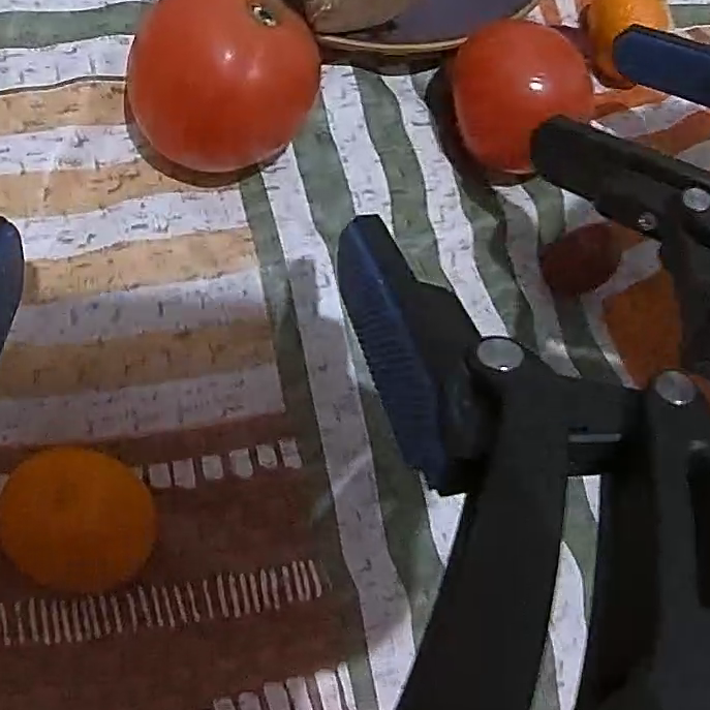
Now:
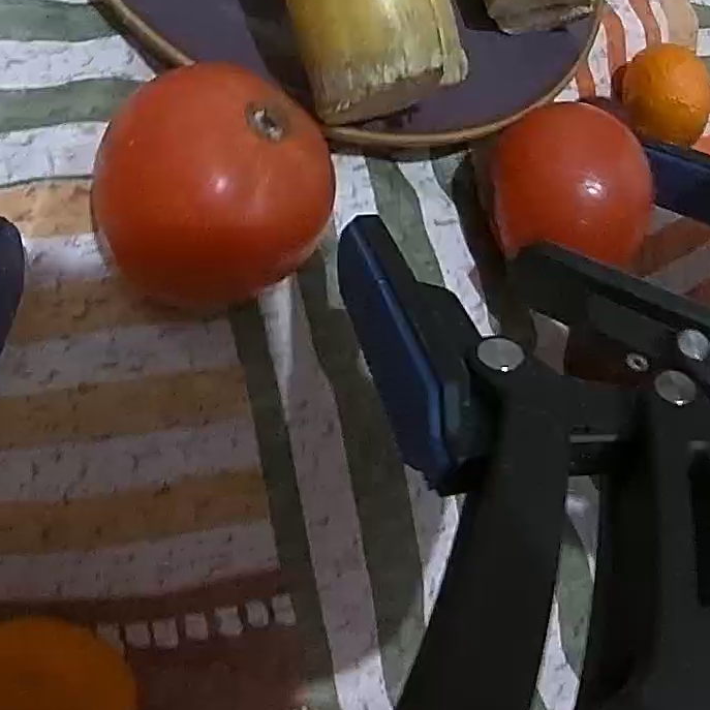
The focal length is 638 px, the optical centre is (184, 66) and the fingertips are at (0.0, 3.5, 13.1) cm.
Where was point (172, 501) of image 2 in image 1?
[191, 344]
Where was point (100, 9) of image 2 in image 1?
out of view
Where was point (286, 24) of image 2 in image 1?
out of view
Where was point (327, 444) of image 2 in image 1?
[324, 295]
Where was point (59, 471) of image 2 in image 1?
[95, 318]
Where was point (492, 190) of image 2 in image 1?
[459, 90]
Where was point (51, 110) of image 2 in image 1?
[91, 26]
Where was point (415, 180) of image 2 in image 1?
[396, 89]
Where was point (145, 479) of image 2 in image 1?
[168, 322]
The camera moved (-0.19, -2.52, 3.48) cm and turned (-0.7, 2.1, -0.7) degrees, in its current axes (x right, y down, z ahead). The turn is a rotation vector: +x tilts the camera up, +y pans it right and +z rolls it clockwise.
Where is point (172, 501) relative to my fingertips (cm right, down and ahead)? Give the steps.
Same point in image 1: (191, 344)
Lens distortion: too large to triangulate
Estimated depth ~ 11.1 cm
Right of the camera ~ -0.3 cm
Down from the camera ~ 9.1 cm
From the fingertips = (right, down, depth) - fingertips = (-0.3, 9.1, 11.1) - (0.0, 3.5, 13.1) = (-0.3, 5.6, -2.0) cm
If I closed now, would that point be between the fingertips? no
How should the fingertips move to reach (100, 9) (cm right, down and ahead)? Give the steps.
Same point in image 1: out of view, so can't triangulate
Estimated depth ~ 16.8 cm
Right of the camera = (x - centre x) * depth / focal length = (100 - 184) * 16.8 / 638 = -2.2 cm
Down from the camera = (y - centre y) * depth / focal length = (9 - 66) * 16.8 / 638 = -1.5 cm
From the fingertips = (right, down, depth) - fingertips = (-2.2, -1.5, 16.8) - (0.0, 3.5, 13.1) = (-2.2, -5.0, 3.7) cm
If I closed now, would that point be between the fingertips? no
